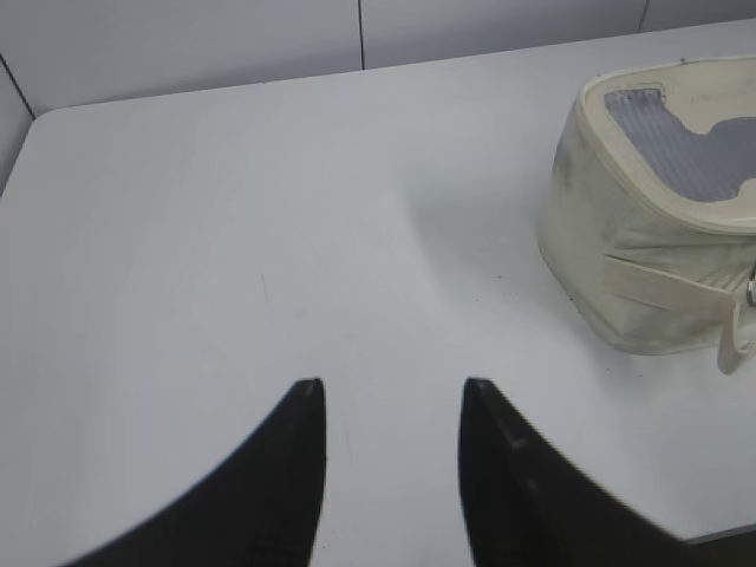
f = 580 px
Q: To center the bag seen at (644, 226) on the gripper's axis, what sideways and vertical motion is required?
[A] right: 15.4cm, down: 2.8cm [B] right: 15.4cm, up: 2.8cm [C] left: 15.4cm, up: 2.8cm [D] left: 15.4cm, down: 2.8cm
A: [A] right: 15.4cm, down: 2.8cm
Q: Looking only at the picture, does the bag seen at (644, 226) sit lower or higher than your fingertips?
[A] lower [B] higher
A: [B] higher
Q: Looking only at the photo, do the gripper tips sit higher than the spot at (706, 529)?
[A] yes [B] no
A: [A] yes
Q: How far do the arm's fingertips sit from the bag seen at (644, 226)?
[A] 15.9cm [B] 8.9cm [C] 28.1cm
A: [C] 28.1cm
